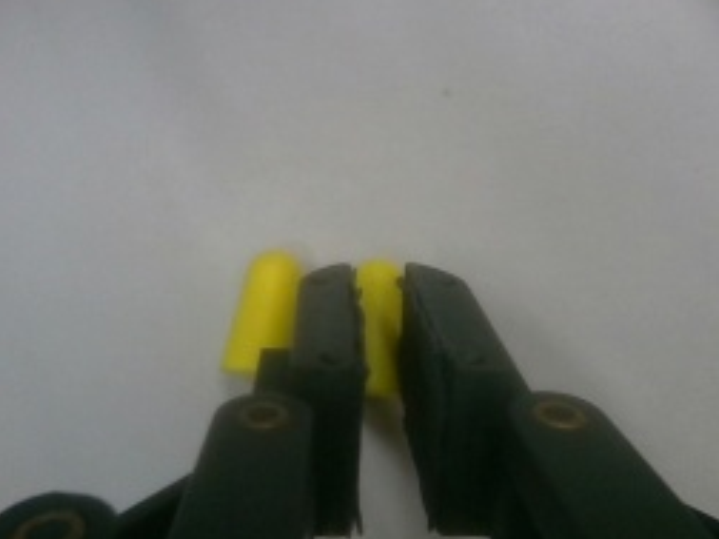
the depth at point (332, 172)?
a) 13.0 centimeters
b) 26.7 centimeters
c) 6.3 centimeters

a

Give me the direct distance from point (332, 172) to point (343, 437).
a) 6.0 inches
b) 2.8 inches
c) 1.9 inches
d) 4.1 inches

b

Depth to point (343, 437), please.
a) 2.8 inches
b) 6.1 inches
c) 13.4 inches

a

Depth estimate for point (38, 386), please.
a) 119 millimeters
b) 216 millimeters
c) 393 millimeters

a

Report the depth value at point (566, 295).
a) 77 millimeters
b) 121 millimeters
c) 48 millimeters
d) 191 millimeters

b

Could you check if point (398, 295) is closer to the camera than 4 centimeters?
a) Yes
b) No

b

